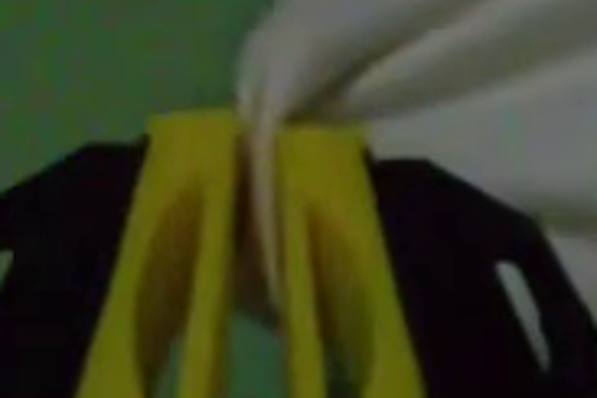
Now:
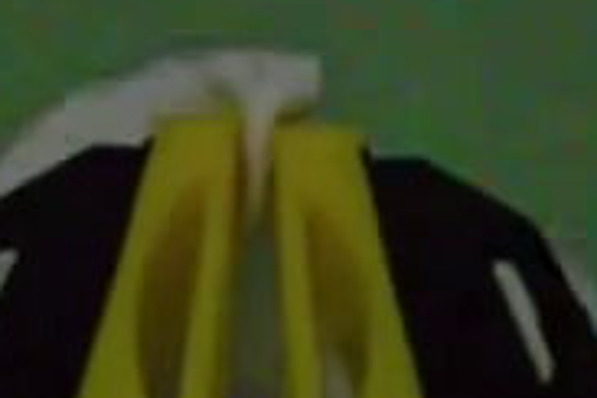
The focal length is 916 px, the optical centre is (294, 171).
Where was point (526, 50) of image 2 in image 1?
out of view
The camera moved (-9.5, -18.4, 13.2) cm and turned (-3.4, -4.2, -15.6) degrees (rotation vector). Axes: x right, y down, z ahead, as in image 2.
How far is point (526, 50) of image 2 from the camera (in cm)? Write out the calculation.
In image 1: out of view, so can't triangulate
Depth: about 46.7 cm
